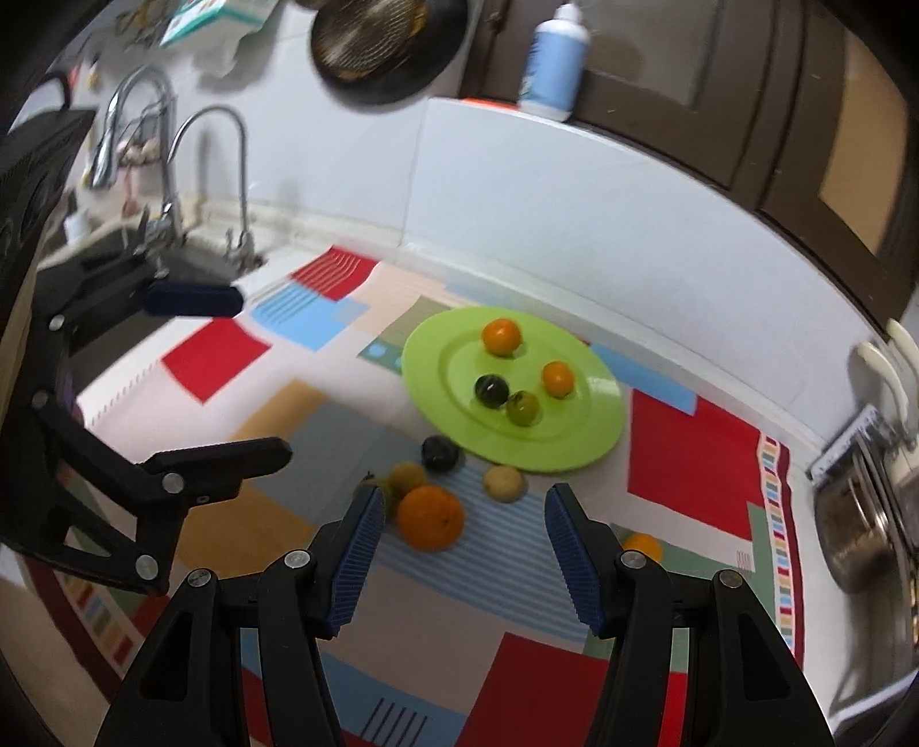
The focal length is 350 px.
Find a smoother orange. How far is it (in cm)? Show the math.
Pixel: (432, 517)
Edges: (397, 518), (464, 518)
Span in the image = 464 - 397 = 67 px
True span: about 4.0 cm
Distance from the camera = focal length * true span / span in the image = 350 * 4.0 / 67 = 20.9 cm
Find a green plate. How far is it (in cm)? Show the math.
Pixel: (445, 356)
Edges: (409, 338), (617, 439)
Span in the image = sqrt((617 - 409)^2 + (439 - 338)^2) = 231 px
True span: about 21.4 cm
Distance from the camera = focal length * true span / span in the image = 350 * 21.4 / 231 = 32.4 cm
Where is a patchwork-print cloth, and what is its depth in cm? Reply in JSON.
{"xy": [460, 647], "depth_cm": 17.0}
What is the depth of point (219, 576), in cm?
16.0
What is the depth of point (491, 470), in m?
0.245
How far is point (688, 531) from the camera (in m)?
0.256
